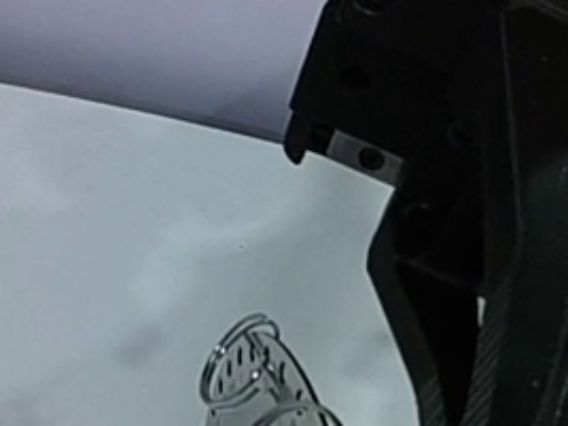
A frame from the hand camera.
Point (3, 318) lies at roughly 48.2 cm from the camera.
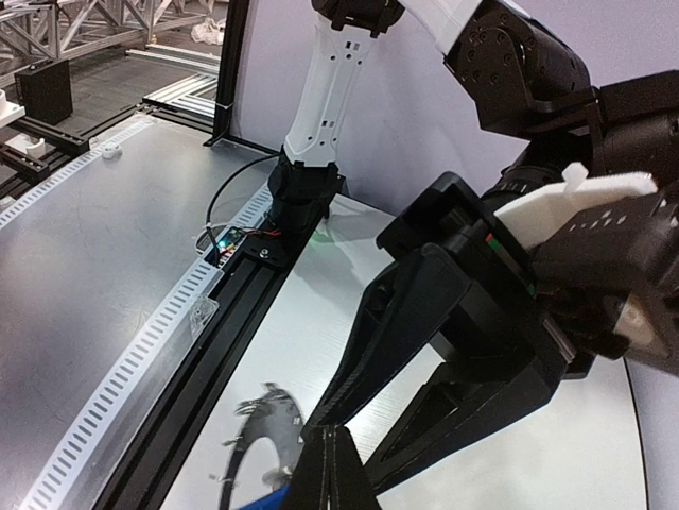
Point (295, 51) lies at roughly 60.7 cm from the camera.
